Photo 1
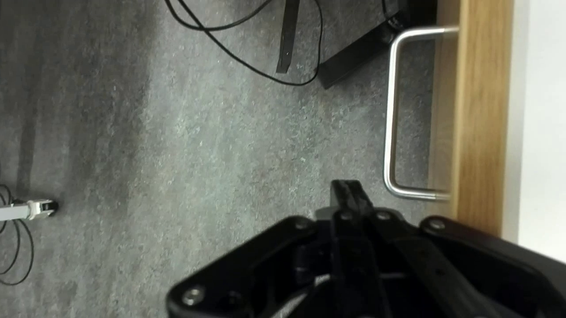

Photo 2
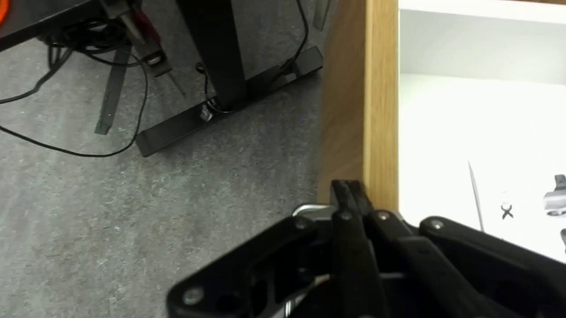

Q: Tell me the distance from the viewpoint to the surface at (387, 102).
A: 165 millimetres
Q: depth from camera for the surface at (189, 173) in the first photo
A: 1189 millimetres
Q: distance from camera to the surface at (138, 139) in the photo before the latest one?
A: 1272 millimetres
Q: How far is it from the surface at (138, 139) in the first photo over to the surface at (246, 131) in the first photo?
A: 469 millimetres
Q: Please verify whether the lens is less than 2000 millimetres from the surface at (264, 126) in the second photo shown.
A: yep
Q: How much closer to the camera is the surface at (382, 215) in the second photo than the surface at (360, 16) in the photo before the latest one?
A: 873 millimetres
